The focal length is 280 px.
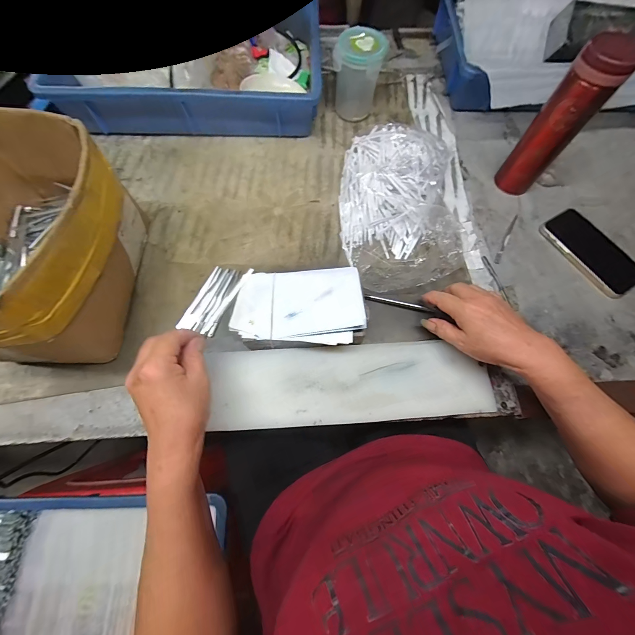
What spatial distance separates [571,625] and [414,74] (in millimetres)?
787

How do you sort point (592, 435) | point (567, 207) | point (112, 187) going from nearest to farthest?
point (592, 435), point (112, 187), point (567, 207)

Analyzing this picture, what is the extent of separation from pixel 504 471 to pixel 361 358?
2.859 ft

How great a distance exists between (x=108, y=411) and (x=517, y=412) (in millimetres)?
496

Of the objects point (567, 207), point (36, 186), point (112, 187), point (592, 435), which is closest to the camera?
point (592, 435)

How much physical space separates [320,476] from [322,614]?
8.64 inches

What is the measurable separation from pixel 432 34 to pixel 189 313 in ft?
2.524

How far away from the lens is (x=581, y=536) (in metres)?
0.174

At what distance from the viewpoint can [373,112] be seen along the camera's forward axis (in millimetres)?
532

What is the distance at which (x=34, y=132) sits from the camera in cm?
31.1

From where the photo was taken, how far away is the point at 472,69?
1.511 feet

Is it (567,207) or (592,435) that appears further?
(567,207)

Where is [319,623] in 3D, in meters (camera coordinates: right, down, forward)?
(0.002, 0.203, 0.187)

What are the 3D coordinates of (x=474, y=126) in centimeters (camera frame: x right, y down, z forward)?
(29.4, -35.6, 52.6)

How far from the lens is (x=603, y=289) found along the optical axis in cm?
40.6

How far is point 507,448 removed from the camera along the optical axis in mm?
905

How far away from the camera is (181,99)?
439 mm

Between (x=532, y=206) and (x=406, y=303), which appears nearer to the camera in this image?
(x=406, y=303)

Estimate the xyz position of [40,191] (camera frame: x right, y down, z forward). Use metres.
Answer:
(-0.387, -0.176, 0.394)

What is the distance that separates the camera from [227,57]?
51.9cm

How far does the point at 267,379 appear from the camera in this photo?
0.350 m

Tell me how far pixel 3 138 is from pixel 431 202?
0.544 m
